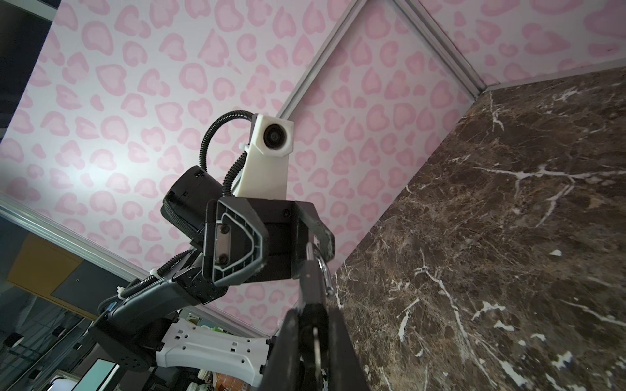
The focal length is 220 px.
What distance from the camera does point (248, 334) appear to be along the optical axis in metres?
0.766

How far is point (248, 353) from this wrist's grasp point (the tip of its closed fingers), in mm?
413

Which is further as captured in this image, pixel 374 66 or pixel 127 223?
pixel 127 223

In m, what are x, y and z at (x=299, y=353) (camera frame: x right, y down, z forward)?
(-0.004, 0.047, 0.070)

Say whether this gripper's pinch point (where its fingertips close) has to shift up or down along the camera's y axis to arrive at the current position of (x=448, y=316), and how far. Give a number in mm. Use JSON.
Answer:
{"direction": "down", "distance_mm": 127}

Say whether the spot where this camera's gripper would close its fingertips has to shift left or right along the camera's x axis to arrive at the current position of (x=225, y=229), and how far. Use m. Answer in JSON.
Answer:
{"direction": "left", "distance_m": 0.068}

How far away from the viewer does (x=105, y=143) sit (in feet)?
1.959

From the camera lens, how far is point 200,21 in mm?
548

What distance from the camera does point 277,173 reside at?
21.2 centimetres

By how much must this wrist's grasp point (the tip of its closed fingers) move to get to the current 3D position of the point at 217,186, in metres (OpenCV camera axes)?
(-0.112, -0.061, 0.170)

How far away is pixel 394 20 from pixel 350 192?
1.485 feet

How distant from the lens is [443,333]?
13.25 inches

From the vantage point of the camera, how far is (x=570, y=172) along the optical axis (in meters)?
0.316

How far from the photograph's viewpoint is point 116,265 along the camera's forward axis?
649mm

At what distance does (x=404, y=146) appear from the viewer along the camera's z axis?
0.674 m

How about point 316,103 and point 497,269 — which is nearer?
point 497,269

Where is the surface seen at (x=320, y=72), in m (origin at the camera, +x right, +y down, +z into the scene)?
(0.026, -0.316, 0.598)

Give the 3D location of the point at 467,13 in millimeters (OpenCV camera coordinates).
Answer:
(345, -380, 484)

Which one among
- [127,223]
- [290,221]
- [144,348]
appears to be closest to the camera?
[290,221]

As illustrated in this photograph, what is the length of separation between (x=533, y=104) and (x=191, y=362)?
79.5cm

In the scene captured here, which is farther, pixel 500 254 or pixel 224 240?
pixel 500 254

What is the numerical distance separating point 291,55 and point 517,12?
1.558 feet

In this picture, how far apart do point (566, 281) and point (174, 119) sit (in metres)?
0.813

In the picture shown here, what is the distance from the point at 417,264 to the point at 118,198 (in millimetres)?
809

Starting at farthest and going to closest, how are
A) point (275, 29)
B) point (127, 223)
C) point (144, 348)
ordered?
point (127, 223)
point (275, 29)
point (144, 348)

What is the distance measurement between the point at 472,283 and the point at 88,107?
93.2 cm

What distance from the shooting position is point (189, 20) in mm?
545
